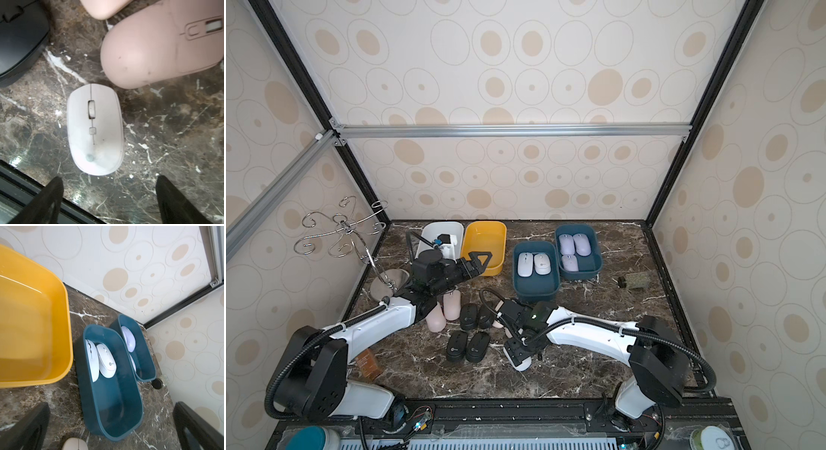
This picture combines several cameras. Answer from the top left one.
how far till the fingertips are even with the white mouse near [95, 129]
0.040 m
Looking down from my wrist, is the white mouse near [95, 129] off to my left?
yes
